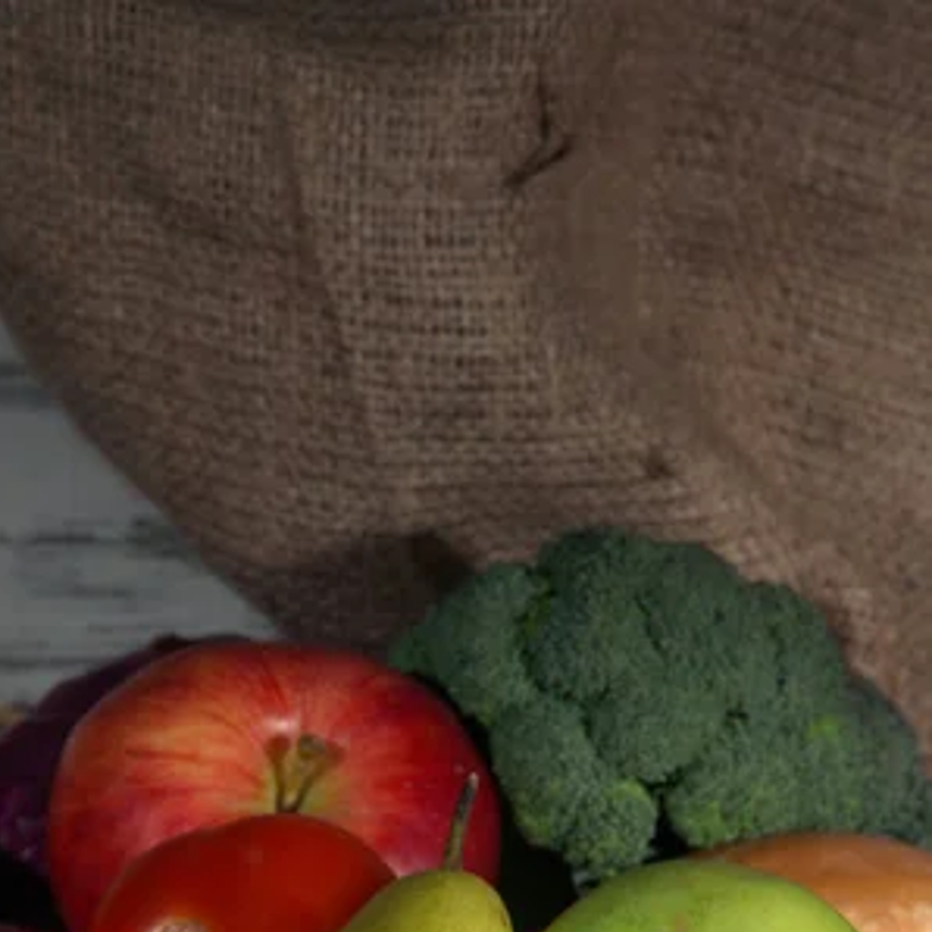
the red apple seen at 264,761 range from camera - 82 centimeters
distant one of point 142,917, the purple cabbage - the purple cabbage
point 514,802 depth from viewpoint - 85 centimeters
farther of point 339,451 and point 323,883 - point 339,451
